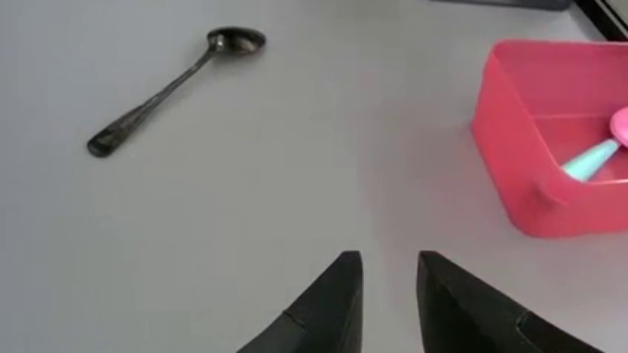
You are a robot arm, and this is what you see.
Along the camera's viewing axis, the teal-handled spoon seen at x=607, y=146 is 32.2 centimeters out.
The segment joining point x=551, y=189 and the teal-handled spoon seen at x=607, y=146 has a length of 10.1 centimeters.
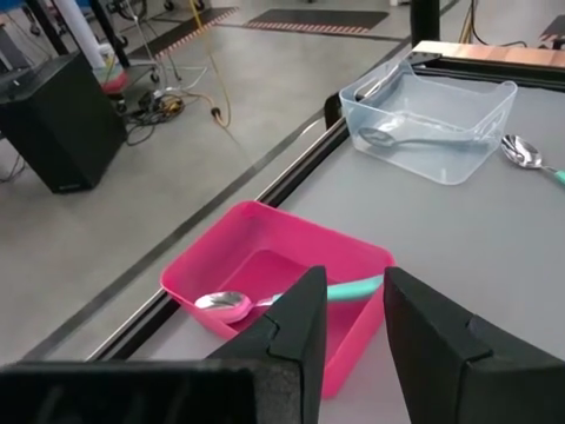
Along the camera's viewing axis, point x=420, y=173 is 47.4 centimeters out.
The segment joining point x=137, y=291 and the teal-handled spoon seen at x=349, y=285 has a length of 150.8 centimeters.
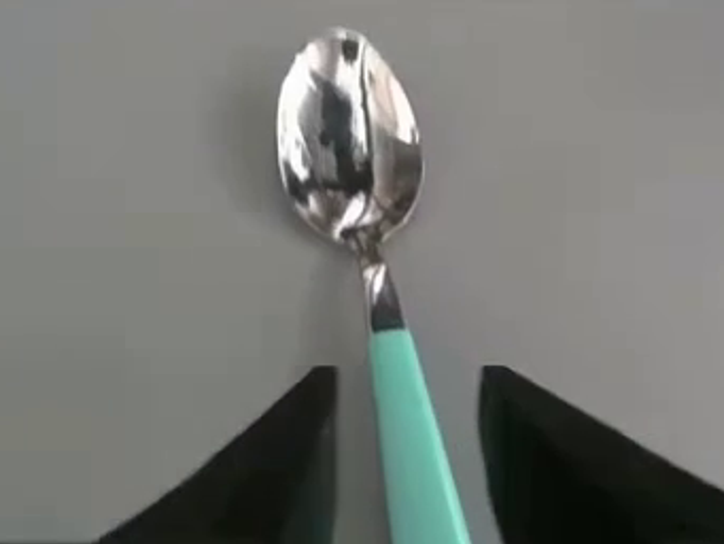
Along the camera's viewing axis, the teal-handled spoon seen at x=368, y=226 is 17.4 centimeters out.
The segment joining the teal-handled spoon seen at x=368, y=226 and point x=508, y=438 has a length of 9.1 centimeters.
